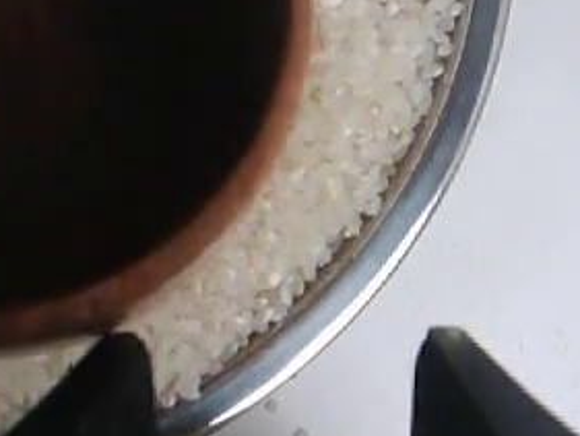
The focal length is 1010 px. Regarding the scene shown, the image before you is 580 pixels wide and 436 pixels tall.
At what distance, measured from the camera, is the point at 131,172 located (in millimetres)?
175

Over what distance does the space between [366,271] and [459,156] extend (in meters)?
0.029

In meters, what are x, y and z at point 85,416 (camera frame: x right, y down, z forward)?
(-0.020, 0.020, 0.102)

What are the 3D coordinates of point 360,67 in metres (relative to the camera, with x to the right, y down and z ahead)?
(0.013, -0.028, 0.189)

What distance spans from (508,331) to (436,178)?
2.14 inches

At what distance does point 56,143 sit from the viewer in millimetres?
175

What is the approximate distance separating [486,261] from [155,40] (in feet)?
0.322

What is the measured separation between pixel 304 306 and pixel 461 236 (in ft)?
0.190

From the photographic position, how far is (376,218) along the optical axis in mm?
192

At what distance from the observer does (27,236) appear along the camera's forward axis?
0.567 feet

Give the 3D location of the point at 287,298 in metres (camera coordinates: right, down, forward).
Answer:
(0.000, 0.015, 0.187)

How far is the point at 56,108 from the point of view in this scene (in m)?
0.175

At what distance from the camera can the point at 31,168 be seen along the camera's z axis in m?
0.174

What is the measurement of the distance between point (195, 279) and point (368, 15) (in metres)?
0.059

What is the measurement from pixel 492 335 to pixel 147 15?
110 millimetres

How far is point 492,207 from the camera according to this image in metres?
0.234

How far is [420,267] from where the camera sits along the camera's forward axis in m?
0.229

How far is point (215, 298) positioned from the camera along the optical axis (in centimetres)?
18.0
